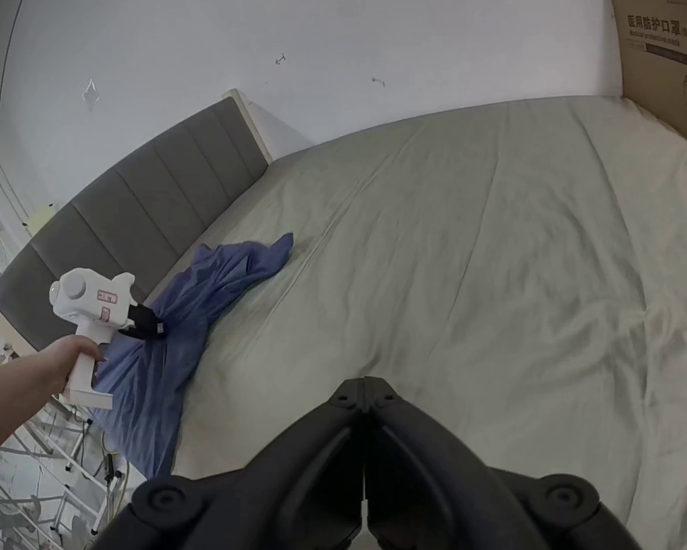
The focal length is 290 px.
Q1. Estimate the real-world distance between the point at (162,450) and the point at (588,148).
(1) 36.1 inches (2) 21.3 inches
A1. 1

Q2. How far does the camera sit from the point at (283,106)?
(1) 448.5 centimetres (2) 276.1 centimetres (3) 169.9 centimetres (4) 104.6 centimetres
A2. 4

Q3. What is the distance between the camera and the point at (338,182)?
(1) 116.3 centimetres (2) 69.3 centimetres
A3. 2

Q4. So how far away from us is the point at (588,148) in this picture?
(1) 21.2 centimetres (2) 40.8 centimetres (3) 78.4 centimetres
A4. 2

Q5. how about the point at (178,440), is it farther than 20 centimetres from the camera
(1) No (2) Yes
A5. 2

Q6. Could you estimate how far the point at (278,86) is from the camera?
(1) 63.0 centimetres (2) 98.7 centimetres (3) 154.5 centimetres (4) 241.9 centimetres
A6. 2

